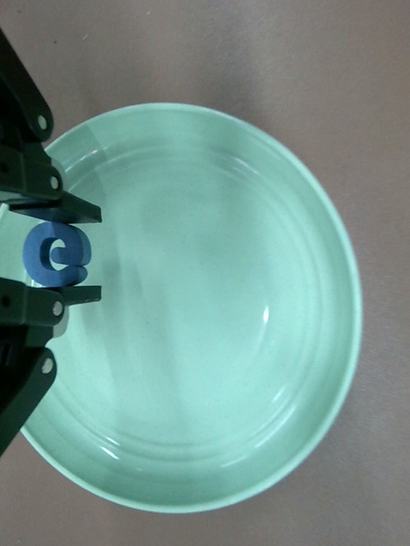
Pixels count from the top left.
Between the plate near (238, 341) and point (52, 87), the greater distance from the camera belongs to point (52, 87).
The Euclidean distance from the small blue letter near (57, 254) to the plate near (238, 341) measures 9.7 cm.
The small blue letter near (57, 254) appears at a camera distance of 14.6 cm.
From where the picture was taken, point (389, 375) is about 15.8 cm away.
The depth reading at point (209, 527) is 17.9 cm.
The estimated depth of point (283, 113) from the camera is 17.0 cm.
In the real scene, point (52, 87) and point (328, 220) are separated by 18.5 cm, point to point.
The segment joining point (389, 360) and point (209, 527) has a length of 13.2 cm.
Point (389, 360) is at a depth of 15.8 cm.
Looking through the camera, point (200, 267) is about 17.6 cm away.
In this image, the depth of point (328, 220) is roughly 14.2 cm.
